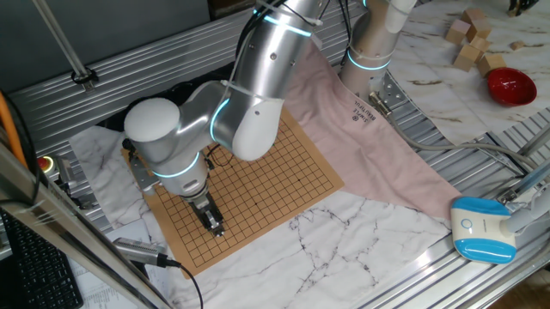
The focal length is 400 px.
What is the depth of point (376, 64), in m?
1.09
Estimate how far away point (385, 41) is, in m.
1.02
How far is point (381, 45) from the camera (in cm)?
102.8
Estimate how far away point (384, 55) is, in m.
1.07
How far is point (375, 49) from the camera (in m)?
1.04
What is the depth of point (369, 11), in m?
0.97
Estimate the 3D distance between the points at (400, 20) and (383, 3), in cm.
7.8
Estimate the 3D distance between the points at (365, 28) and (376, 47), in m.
0.06
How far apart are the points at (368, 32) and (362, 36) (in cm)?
2.5
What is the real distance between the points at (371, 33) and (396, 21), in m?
0.07
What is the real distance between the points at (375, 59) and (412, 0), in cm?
18.4
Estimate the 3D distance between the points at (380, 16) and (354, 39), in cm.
12.2
